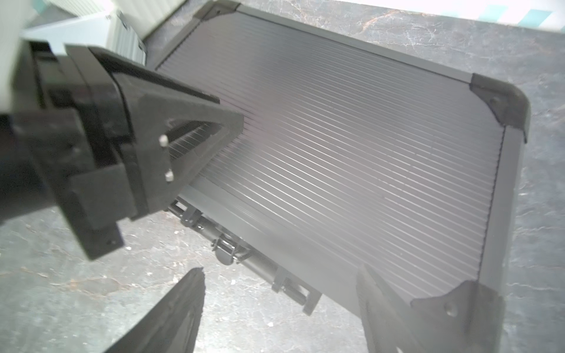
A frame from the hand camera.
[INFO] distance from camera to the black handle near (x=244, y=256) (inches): 6.2
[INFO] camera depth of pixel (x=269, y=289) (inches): 8.2
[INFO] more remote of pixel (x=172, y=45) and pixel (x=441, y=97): pixel (x=172, y=45)
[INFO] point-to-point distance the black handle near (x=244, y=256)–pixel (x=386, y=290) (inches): 4.2
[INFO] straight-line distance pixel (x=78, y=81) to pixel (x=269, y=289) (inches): 8.3
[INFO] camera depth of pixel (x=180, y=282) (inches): 3.2
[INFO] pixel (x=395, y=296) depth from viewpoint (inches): 2.9
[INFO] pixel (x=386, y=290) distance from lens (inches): 3.0
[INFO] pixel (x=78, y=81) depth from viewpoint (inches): 3.0
